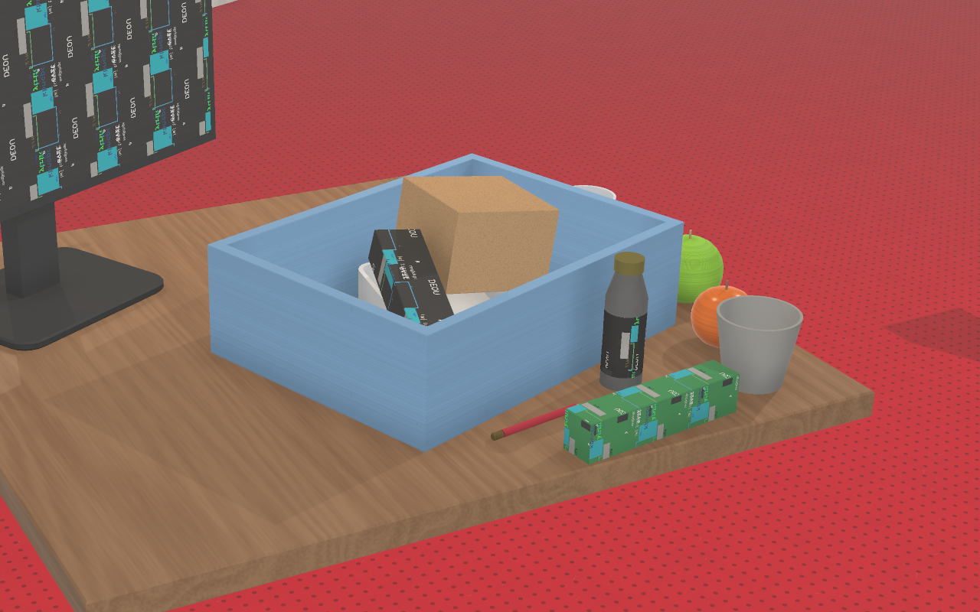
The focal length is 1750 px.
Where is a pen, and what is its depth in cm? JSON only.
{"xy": [530, 423], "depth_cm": 166.9}
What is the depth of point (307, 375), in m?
1.705
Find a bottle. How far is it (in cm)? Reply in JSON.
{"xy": [624, 323], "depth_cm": 172.0}
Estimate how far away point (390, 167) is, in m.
4.156
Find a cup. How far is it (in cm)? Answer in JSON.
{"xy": [757, 340], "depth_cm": 172.0}
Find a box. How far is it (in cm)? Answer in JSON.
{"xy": [650, 411], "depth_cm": 163.9}
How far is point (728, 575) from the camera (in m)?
2.592
